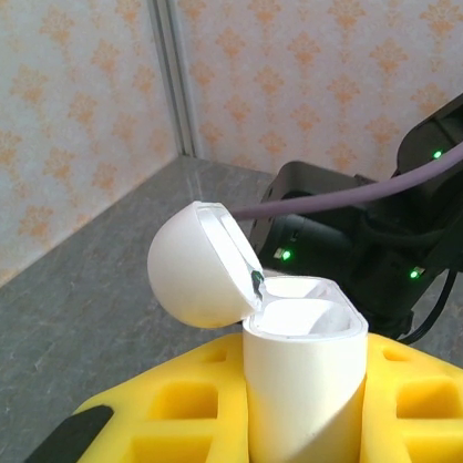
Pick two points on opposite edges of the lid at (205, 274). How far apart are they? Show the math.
Actual size ≈ 1.9 cm
Endpoints: (170, 219), (235, 321)
Size in the image = √((235 − 170)² + (321 − 219)²) = 121 px
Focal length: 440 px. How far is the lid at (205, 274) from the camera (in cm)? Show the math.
Depth = focal length × actual size ÷ size in the image = 440 × 1.9 ÷ 121 = 6.9 cm
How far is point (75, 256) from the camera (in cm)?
63.2
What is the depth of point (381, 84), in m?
0.70
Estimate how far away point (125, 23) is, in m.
0.73
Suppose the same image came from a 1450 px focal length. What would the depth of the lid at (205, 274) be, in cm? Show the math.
Depth = focal length × actual size ÷ size in the image = 1450 × 1.9 ÷ 121 = 22.8 cm
